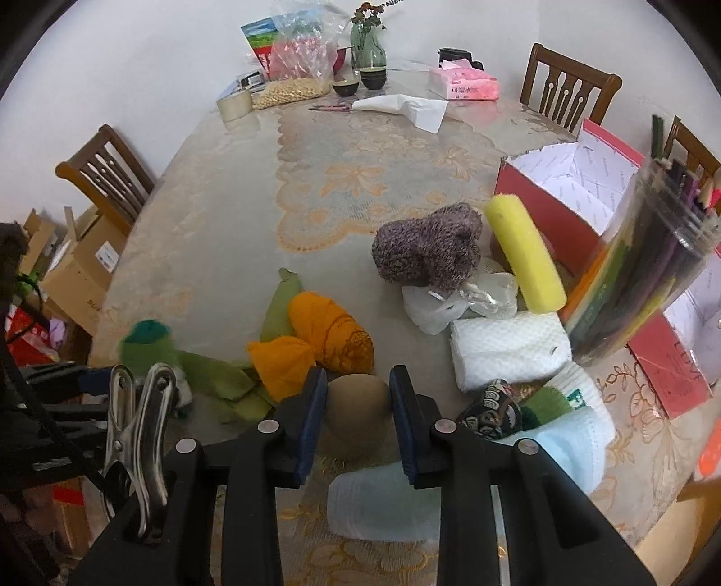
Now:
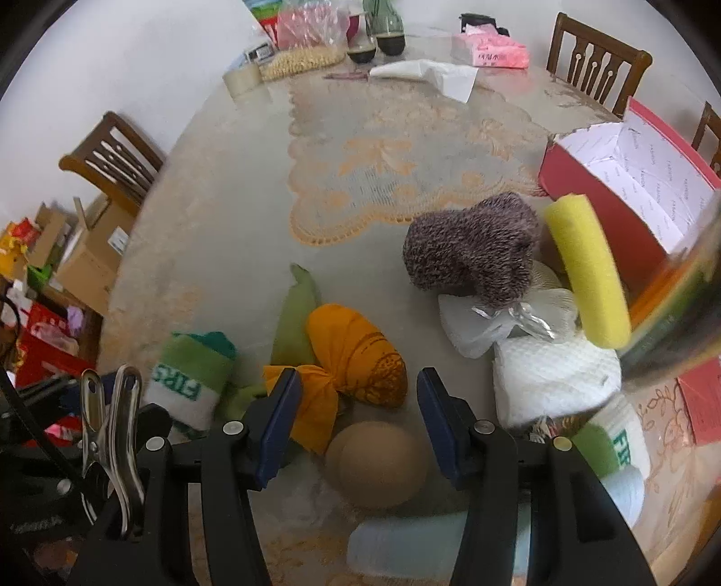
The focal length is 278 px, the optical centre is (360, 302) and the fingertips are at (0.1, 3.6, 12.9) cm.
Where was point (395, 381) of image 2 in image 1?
[365, 351]
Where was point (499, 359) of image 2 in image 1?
[454, 334]
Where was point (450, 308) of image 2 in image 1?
[411, 294]
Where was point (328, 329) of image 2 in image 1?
[310, 308]
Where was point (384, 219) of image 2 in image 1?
[358, 231]
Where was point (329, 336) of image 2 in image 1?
[310, 314]
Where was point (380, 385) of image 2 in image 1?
[353, 354]
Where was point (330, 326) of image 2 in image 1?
[311, 305]
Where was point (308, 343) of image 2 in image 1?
[290, 322]
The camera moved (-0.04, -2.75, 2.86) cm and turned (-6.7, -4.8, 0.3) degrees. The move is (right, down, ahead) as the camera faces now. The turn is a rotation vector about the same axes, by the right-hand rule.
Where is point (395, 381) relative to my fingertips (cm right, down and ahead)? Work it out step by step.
In image 1: (365, 351)
Lens distortion: small
With the camera's turn undone = (365, 351) rotated by (6.7, 4.8, -0.3) degrees = (388, 318)
Disparity in y = 318 − 381 = -63 px
Pixels from centre = 318 − 302 = 16 px
Depth = (focal length × move down − pixels from centre × move ahead) ÷ disparity = (278 × (-2.75) − 16 × 2.86) ÷ (-63) = (-764.5 − 45.76) ÷ (-63) = -810.26 ÷ (-63) = 12.9 cm
Right of the camera ≈ 1.7 cm
Down from the camera ≈ 3.8 cm
From the fingertips = (right, down, depth) − fingertips = (1.7, 3.8, 12.9) − (0.1, 3.6, 12.9) = (1.6, 0.2, 0.0) cm
Would the fingertips close on that exact spot? yes
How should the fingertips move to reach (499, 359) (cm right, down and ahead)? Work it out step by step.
In image 1: (454, 334)
Lens distortion: too large to triangulate
Estimated depth ≈ 12.1 cm
Right of the camera ≈ 6.7 cm
Down from the camera ≈ 2.8 cm
From the fingertips = (right, down, depth) − fingertips = (6.7, 2.8, 12.1) − (0.1, 3.6, 12.9) = (6.6, -0.8, -0.8) cm
Would the fingertips close on that exact spot? no
